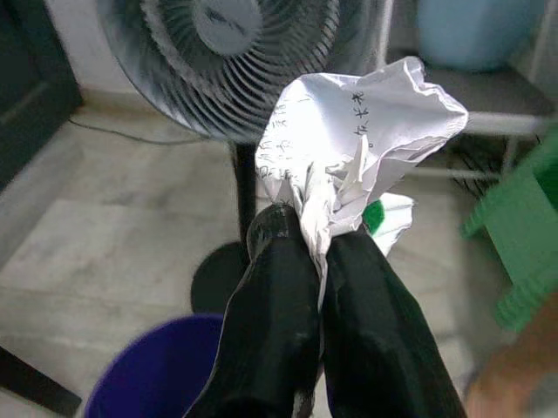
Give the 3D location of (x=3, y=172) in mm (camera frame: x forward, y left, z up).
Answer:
(1018, 802, 96)

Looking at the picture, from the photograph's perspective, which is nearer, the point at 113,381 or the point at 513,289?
the point at 113,381

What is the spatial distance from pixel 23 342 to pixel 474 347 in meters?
1.021

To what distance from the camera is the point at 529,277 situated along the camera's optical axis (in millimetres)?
770

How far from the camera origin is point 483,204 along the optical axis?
0.925m

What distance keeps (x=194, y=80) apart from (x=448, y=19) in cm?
74.8

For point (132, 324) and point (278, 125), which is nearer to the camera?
point (278, 125)

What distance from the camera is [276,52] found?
1.123 ft

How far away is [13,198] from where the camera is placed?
3.324 feet

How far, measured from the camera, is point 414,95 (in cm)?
8.5

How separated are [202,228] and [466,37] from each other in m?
0.831

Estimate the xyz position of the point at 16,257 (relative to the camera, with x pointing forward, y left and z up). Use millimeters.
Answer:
(897, 672, -133)

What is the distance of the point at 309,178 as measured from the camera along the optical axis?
9.1 cm

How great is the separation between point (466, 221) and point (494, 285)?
183 mm

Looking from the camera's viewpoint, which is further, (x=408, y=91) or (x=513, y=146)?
(x=513, y=146)

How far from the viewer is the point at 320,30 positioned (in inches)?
12.94

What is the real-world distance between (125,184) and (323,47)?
2.955 feet

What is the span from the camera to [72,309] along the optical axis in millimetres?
828

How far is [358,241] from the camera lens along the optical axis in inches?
2.72

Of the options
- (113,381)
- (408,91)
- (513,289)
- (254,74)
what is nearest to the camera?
(408,91)

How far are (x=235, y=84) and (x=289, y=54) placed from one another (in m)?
0.065

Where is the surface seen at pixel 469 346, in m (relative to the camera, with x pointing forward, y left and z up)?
(0.804, -0.441, -0.324)

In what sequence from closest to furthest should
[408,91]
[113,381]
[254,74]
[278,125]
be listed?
1. [408,91]
2. [278,125]
3. [254,74]
4. [113,381]
